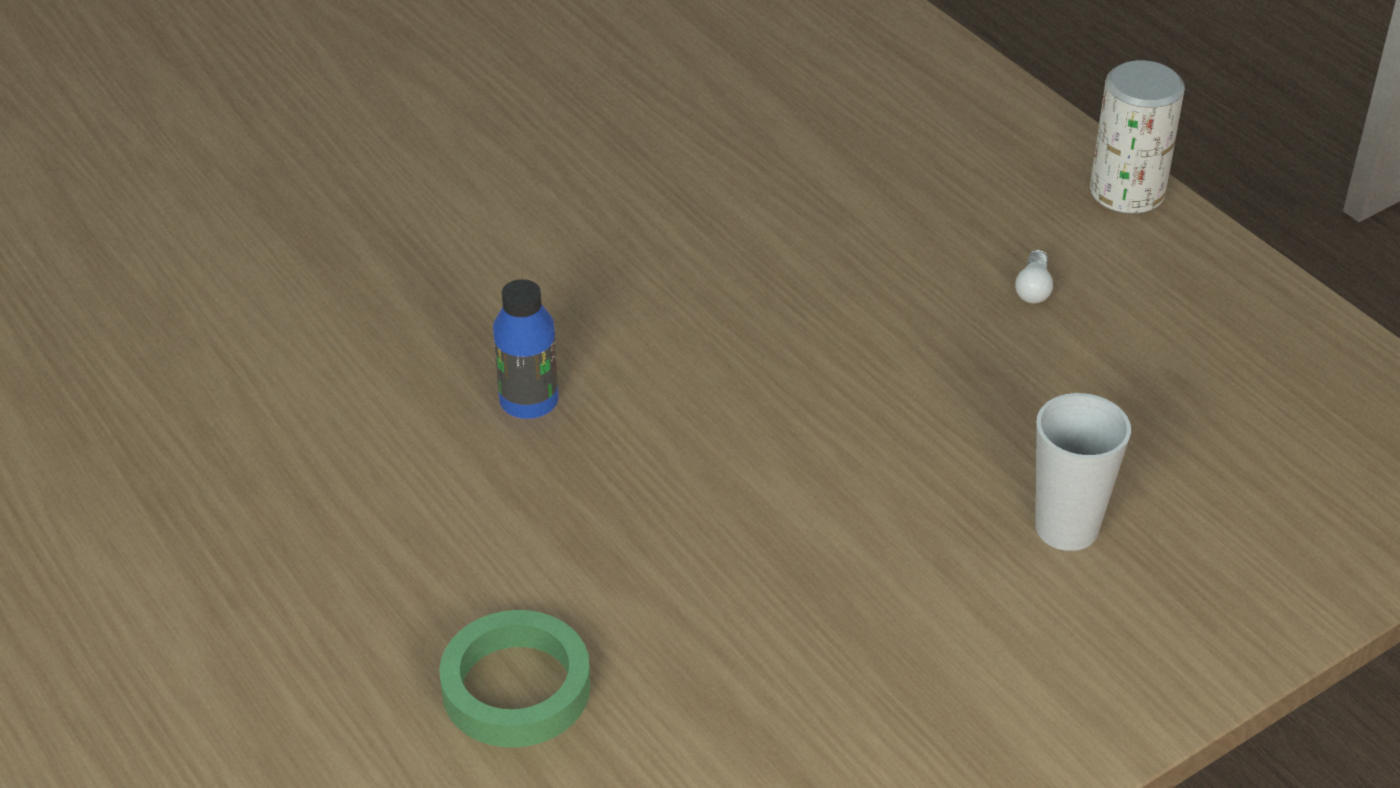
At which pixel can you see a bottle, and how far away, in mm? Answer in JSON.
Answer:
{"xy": [525, 352], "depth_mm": 1715}

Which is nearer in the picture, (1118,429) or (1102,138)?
(1118,429)

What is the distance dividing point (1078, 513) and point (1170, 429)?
170 millimetres

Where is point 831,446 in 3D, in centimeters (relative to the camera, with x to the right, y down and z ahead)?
(10.3, 4.1, 174.1)

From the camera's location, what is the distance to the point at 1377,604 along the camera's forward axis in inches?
63.82

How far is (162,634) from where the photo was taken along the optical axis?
1601 millimetres

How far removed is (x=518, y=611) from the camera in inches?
62.39

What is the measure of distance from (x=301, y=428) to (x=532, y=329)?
0.21 meters

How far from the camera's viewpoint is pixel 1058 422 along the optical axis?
1637mm

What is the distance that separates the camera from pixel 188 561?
1.65 m

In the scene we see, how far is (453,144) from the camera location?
2.03 metres

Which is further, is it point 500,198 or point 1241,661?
point 500,198

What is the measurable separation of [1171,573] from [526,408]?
51.2 centimetres

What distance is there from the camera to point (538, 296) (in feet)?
5.58

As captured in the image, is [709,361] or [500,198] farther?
[500,198]

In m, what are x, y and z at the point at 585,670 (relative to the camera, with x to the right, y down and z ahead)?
(-0.079, 0.192, 1.545)

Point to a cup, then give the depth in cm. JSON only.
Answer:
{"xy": [1076, 467], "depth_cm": 158.8}

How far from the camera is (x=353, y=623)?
1608 mm

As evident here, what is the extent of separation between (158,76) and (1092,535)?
1.00 meters
